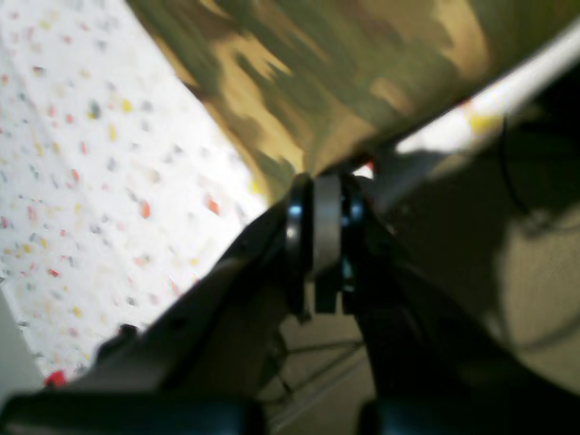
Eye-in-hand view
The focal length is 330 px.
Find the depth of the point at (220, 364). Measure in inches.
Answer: About 2.6 inches from the camera.
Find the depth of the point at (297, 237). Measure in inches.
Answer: About 3.5 inches from the camera.
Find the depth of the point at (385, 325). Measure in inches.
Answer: About 3.0 inches from the camera.
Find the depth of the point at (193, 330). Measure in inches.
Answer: About 2.5 inches from the camera.
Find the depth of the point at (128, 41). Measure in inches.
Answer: About 9.6 inches from the camera.
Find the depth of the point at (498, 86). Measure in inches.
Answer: About 4.3 inches from the camera.
